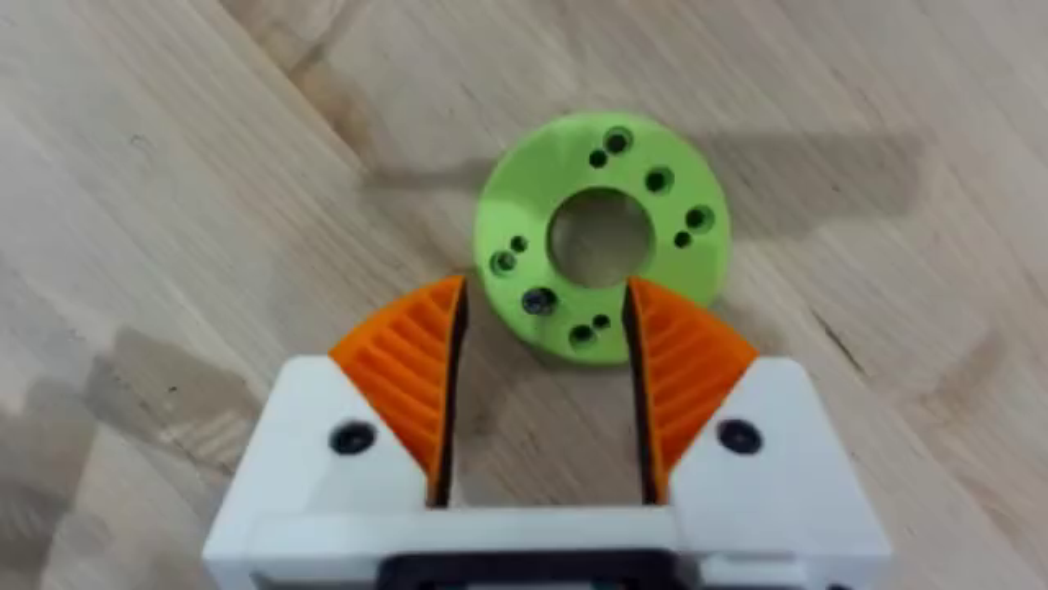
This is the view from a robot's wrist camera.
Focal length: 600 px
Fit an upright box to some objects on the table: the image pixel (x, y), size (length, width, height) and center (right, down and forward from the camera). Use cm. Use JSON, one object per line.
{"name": "green ring", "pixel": [683, 202], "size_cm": [8.5, 8.0, 2.0], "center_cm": [2.6, -2.2, 21.4]}

